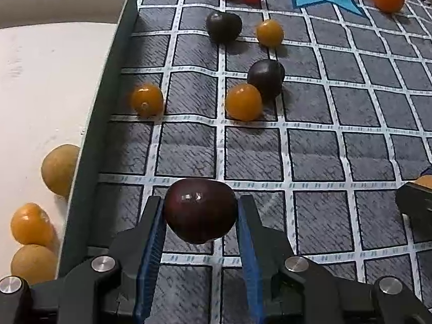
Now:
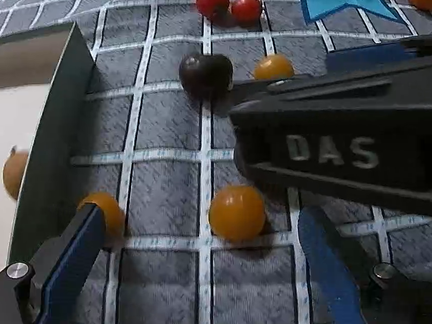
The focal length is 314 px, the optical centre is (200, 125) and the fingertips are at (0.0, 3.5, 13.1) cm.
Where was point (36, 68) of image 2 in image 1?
[90, 12]
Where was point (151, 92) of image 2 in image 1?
[183, 34]
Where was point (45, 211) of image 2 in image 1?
[109, 100]
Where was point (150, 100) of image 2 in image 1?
[183, 39]
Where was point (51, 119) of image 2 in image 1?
[118, 42]
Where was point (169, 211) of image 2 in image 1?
[197, 100]
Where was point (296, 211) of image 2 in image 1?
[280, 111]
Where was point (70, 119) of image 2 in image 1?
[124, 46]
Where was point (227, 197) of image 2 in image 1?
[238, 89]
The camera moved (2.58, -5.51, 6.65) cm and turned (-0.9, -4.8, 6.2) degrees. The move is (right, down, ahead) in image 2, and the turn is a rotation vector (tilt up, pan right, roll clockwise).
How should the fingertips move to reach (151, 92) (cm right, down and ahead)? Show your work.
Match in image 1: (183, 34)
Lens distortion: small
Corrected for the turn = (183, 34) rotated by (0.9, 4.8, -6.2) degrees = (199, 30)
Shift in y = 30 - 92 = -62 px
Pixels from centre = 30 - 125 = -95 px
Depth = (focal length * move down - pixels from centre * move ahead) / shift = (314 * (-5.51) - (-95) * 6.65) / (-62) = (-1730.14 - (-631.75)) / (-62) = -1098.39 / (-62) = 17.7 cm
Right of the camera = (x - centre x) * depth / focal length = (151 - 200) * 17.7 / 314 = -2.8 cm
Down from the camera = (y - centre y) * depth / focal length = (92 - 125) * 17.7 / 314 = -1.9 cm
From the fingertips = (right, down, depth) - fingertips = (-2.8, -1.9, 17.7) - (0.0, 3.5, 13.1) = (-2.8, -5.4, 4.6) cm
Would the fingertips close on that exact spot? no
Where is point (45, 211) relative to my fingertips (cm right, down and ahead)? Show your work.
Match in image 1: (109, 100)
Lens distortion: too large to triangulate
Estimated depth ≈ 12.2 cm
Right of the camera ≈ -6.8 cm
Down from the camera ≈ 3.8 cm
From the fingertips = (right, down, depth) - fingertips = (-6.8, 3.8, 12.2) - (0.0, 3.5, 13.1) = (-6.8, 0.3, -0.9) cm
Would the fingertips close on that exact spot? no
